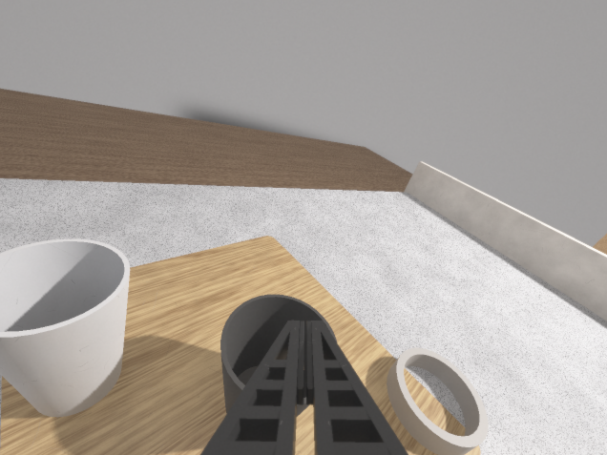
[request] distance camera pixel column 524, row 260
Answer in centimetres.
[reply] It's 63.2 cm away.
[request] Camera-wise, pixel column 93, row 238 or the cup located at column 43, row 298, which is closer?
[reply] The closer one is the cup located at column 43, row 298.
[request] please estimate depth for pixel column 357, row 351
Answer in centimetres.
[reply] Estimated at 30.3 cm.
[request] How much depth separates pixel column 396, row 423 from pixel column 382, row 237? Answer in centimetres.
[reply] 31.3 cm more distance.
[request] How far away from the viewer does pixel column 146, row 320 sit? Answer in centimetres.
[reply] That's 26.5 cm.
